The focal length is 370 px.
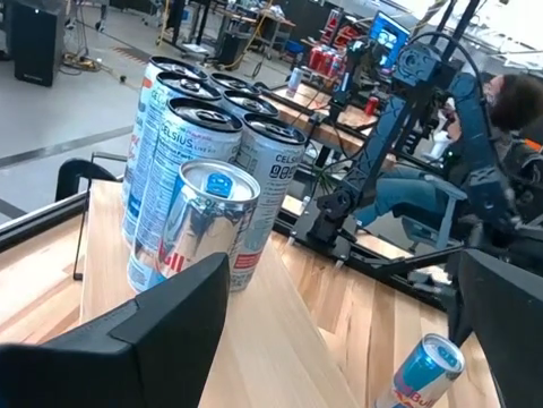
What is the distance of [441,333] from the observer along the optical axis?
64.7 cm

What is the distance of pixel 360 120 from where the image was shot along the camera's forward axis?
1.893 meters

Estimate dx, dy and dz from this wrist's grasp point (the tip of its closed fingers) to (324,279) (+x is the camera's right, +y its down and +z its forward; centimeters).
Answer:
(7.8, 12.1, 57.4)

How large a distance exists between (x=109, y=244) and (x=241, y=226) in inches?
7.05

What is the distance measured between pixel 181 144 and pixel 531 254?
20.55 inches

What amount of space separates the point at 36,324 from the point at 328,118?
5.085 ft

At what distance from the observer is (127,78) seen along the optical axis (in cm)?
429.0

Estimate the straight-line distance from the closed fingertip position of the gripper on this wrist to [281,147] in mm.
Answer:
183

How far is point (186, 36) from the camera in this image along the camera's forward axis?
18.460ft

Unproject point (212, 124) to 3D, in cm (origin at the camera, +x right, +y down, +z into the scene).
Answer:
(-4.0, -5.5, 25.7)

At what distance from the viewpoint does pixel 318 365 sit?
31.1 cm

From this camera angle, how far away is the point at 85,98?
3416 mm

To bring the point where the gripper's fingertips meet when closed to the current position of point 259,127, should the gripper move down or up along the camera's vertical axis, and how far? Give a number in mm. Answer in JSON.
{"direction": "up", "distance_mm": 80}

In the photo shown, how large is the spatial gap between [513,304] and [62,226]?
0.624m

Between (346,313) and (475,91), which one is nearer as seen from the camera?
(475,91)

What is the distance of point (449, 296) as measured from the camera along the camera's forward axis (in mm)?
524

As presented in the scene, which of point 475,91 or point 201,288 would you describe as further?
point 475,91

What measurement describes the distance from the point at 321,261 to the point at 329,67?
1699 millimetres

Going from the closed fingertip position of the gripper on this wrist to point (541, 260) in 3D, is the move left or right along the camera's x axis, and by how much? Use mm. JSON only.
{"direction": "right", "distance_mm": 372}

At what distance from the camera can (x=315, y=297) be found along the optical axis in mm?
626

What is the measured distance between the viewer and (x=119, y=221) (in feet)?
1.279

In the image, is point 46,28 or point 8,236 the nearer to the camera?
point 8,236

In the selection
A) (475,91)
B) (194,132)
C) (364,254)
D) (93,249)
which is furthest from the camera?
(364,254)

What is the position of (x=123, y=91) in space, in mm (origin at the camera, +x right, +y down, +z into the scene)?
(-1478, -1138, 3874)

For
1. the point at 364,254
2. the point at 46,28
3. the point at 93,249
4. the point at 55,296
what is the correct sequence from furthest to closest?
the point at 46,28 → the point at 364,254 → the point at 55,296 → the point at 93,249

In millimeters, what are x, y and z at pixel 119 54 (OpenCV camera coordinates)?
(-1921, -1896, 4885)

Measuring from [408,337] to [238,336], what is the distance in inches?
16.36
